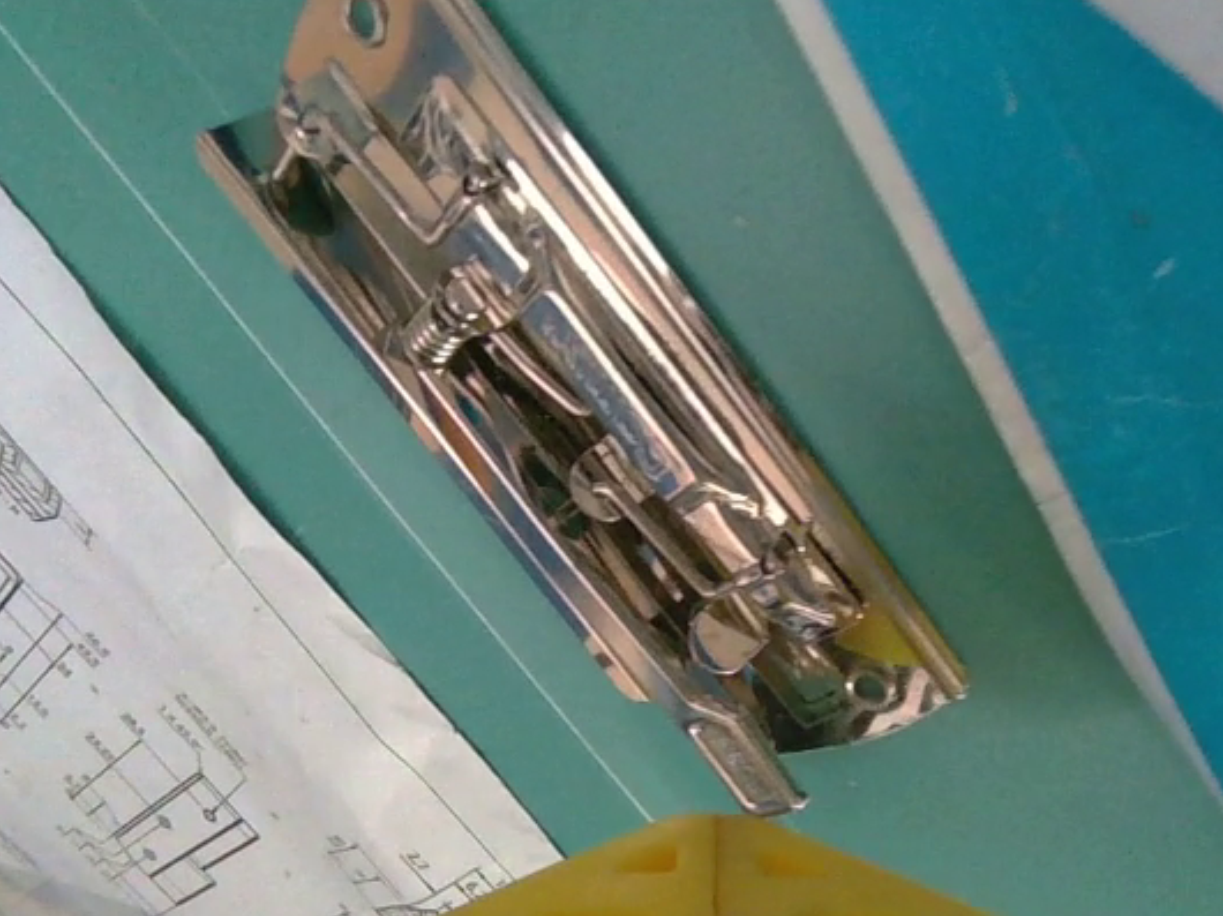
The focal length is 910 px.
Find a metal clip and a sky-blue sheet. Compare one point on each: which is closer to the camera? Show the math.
Metal clip: pixel (598, 423), depth: about 9.8 cm
Sky-blue sheet: pixel (1221, 354), depth: about 7.5 cm
Compare the depths: 7.5 < 9.8
Closer to the camera: sky-blue sheet
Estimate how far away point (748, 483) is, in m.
0.095
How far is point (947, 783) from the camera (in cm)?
10.7
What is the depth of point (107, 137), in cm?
11.1
